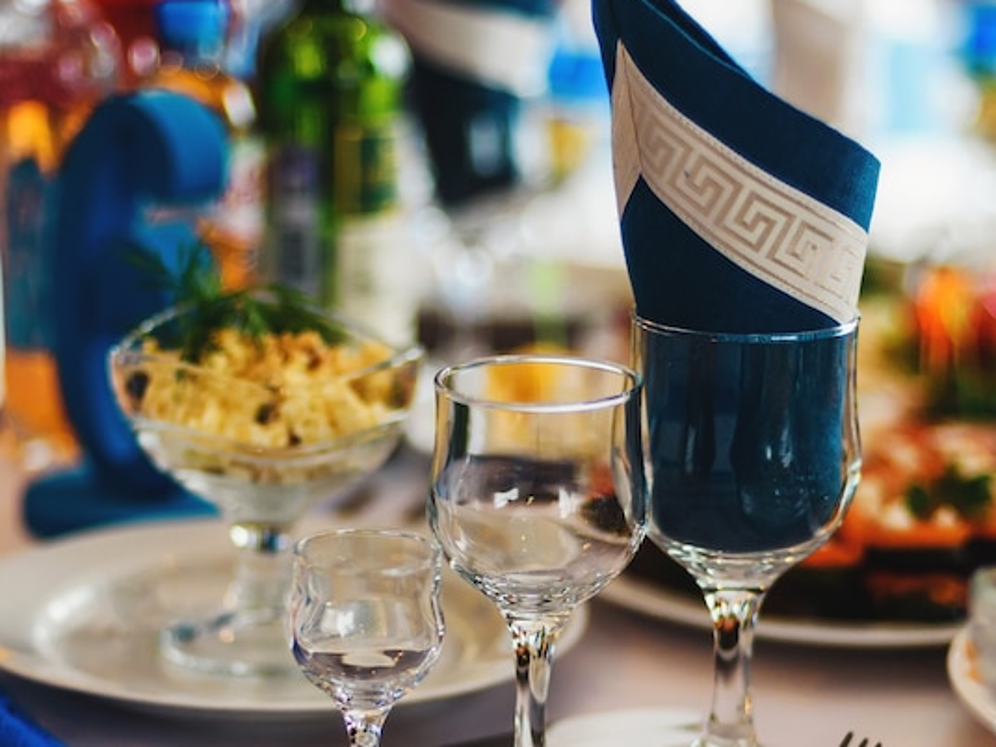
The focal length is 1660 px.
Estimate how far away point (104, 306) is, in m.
1.117
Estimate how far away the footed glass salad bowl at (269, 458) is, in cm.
86.5
